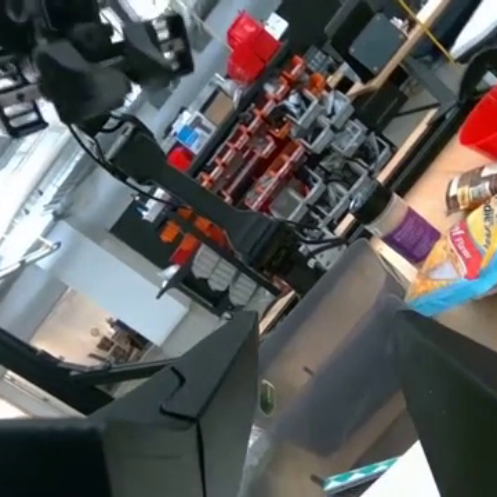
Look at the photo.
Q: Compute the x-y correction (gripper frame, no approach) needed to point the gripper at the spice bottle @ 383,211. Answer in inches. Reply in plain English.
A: In gripper coordinates, pointing the fingers straight at the spice bottle @ 383,211 calls for a shift of 3.6in right and 2.6in down.
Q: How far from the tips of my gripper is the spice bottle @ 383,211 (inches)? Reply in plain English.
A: Distance from the claw tips to the spice bottle @ 383,211 is estimated at 14.2in.
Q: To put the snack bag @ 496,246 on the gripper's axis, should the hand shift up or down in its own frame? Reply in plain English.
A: In the end effector's frame, pointing straight at the snack bag @ 496,246 requires the gripper to move down.
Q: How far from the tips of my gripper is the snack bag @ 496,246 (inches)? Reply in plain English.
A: Distance from the claw tips to the snack bag @ 496,246 is estimated at 9.6in.
